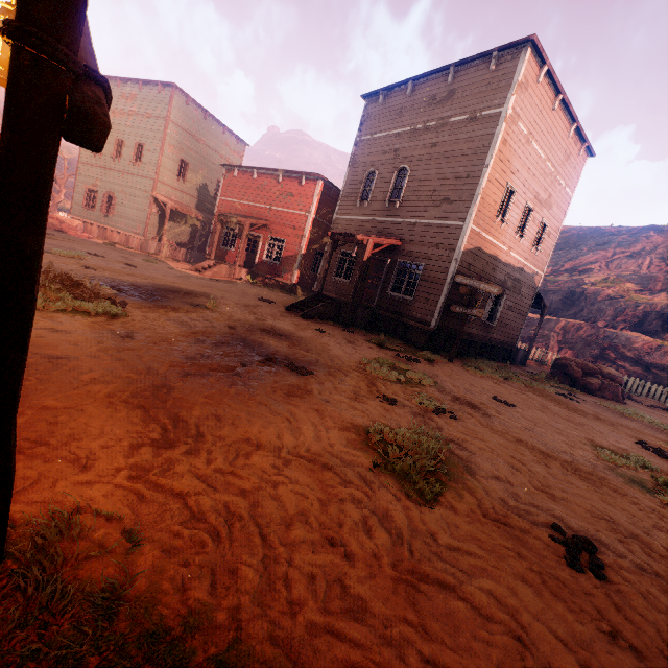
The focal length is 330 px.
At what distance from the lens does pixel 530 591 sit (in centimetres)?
247

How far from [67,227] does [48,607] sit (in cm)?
2659

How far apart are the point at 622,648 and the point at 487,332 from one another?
14521 millimetres

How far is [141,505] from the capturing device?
2.24 meters

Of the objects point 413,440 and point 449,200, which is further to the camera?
point 449,200

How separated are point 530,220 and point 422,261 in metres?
5.82

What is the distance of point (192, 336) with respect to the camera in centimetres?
643

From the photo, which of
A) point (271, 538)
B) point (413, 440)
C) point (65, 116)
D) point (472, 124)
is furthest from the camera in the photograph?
point (472, 124)

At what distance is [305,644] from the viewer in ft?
5.52

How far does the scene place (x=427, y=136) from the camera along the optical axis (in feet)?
45.9

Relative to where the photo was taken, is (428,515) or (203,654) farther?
(428,515)

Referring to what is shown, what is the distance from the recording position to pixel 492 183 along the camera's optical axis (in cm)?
1227

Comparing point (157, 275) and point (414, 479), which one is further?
point (157, 275)

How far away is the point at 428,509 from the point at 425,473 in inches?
28.3

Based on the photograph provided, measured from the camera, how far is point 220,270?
1928 cm

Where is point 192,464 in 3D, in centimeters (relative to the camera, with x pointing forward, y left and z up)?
(278, 118, -109)

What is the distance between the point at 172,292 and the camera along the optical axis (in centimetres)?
1031

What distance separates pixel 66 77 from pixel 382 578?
9.86ft

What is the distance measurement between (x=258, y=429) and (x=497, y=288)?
10.2 metres

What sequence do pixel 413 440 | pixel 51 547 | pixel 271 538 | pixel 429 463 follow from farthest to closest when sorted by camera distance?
pixel 413 440 → pixel 429 463 → pixel 271 538 → pixel 51 547

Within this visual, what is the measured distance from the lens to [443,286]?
12641mm

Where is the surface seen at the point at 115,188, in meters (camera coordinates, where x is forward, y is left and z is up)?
(24.19, 15.84, 10.54)

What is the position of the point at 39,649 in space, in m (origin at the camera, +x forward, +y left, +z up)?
(1.36, 1.20, -1.29)
